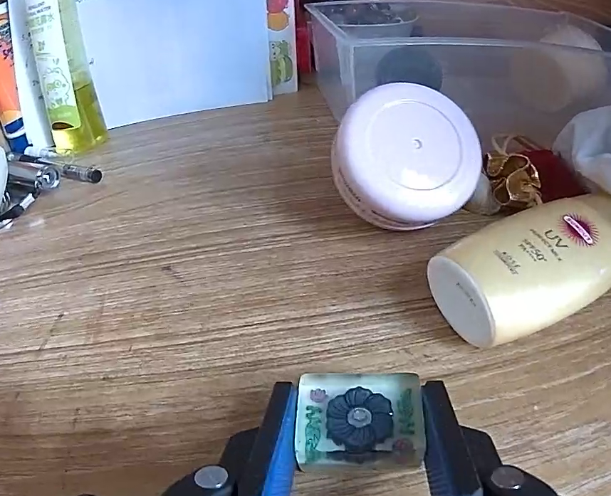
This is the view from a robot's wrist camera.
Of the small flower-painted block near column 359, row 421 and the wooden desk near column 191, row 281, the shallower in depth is the small flower-painted block.
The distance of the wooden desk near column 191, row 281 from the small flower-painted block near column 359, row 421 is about 99 mm.
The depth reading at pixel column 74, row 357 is 149 mm.
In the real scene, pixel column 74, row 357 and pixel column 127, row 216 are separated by 92 mm, point to point.
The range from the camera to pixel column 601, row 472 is 94 mm.
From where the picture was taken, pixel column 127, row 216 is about 221 mm away.
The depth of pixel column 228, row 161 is 258 mm.
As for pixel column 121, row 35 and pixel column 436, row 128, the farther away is pixel column 121, row 35.
